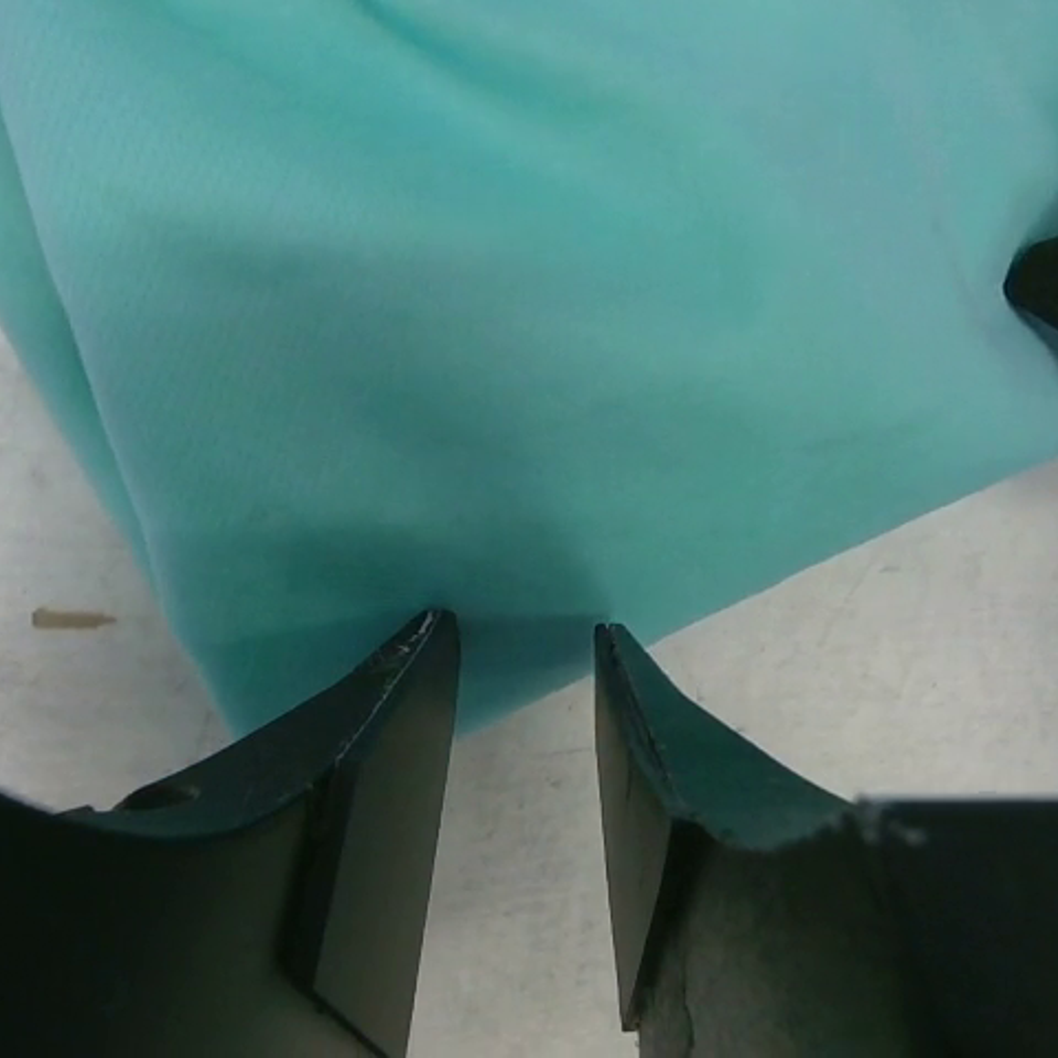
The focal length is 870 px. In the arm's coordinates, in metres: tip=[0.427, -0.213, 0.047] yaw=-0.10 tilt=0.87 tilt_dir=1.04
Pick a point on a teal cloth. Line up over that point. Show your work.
Teal cloth: at (543, 318)
Spot straight below the gripper: (473, 613)
Offset right in the image ≈ 0.011 m
Offset up in the image ≈ 0.056 m
Image right, in the arm's axes = (cos(yaw), sin(yaw)) = (cos(-0.10), sin(-0.10)) = (0.995, -0.100)
Image up, in the arm's axes = (-sin(yaw), cos(yaw)) = (0.100, 0.995)
Move = offset right × image right + offset up × image up = 0.011 × (0.995, -0.100) + 0.056 × (0.100, 0.995) = (0.017, 0.055) m
New position = tip + move = (0.427, -0.213) + (0.017, 0.055) = (0.444, -0.158) m
Length of the move = √(0.017² + 0.055²) = 0.058 m
Lined up to begin with (within 0.02 m)? 0.058 ≥ 0.02, so no
